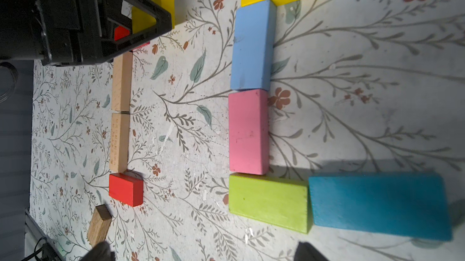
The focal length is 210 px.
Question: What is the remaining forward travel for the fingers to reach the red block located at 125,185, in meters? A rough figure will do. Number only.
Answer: 0.15

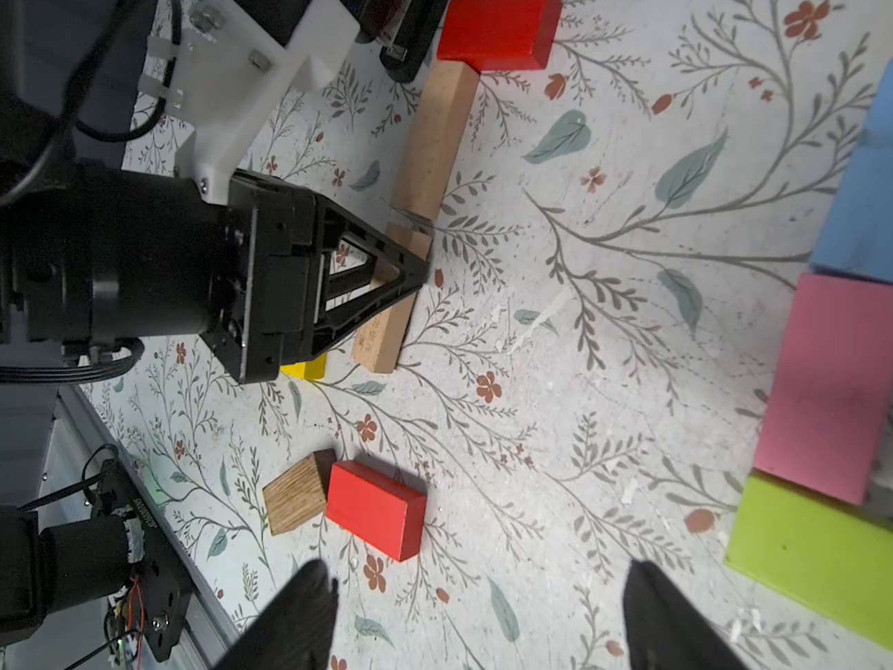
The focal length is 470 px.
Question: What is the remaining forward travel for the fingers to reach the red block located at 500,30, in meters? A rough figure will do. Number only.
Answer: 0.19

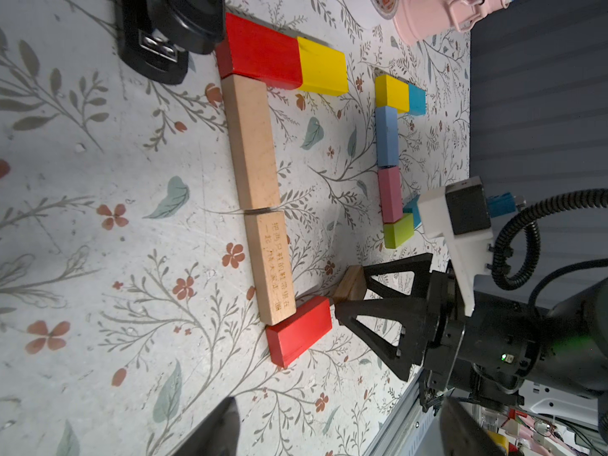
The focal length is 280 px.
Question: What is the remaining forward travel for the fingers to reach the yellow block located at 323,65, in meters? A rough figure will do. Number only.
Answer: 0.20

